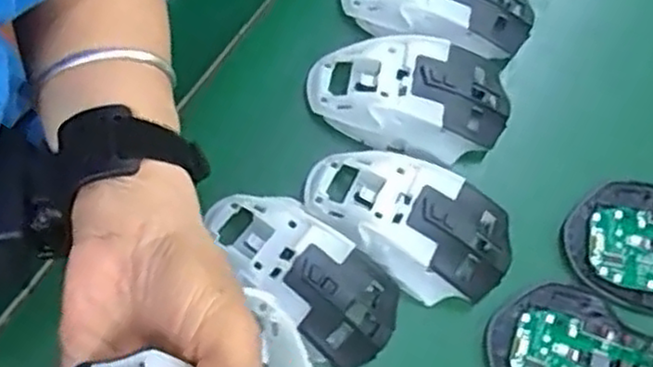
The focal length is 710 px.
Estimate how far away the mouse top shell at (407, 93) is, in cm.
41.6
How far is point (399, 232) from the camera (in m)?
0.376
